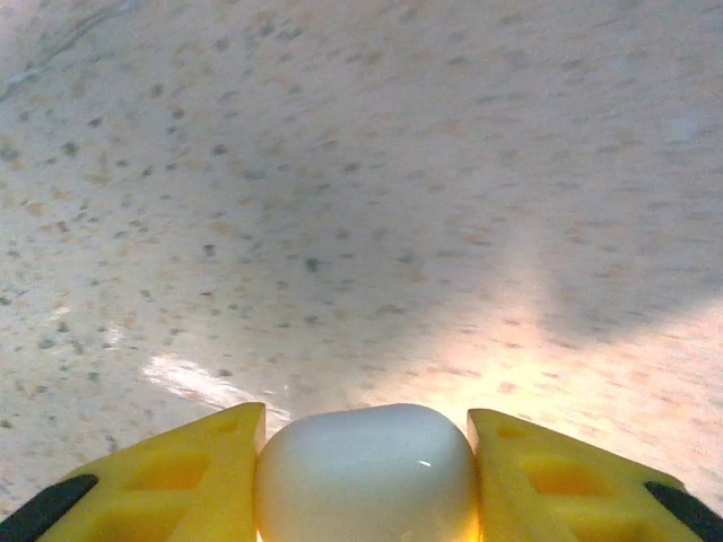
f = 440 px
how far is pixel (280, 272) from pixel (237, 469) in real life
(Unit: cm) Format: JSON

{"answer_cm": 6.4}

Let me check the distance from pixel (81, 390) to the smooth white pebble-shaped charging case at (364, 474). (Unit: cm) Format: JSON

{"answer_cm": 9.4}

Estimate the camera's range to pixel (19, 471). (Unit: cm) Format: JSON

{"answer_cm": 12.3}

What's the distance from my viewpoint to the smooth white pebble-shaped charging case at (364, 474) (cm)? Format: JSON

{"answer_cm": 7.0}

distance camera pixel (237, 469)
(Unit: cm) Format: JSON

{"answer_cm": 6.6}

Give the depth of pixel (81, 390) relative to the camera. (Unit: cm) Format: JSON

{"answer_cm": 12.1}

